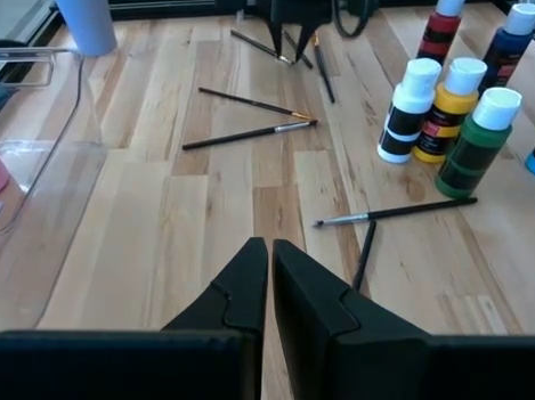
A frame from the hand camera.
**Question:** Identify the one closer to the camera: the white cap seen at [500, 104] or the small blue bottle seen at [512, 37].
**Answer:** Between the small blue bottle seen at [512, 37] and the white cap seen at [500, 104], the nearer to the camera turns out to be the white cap.

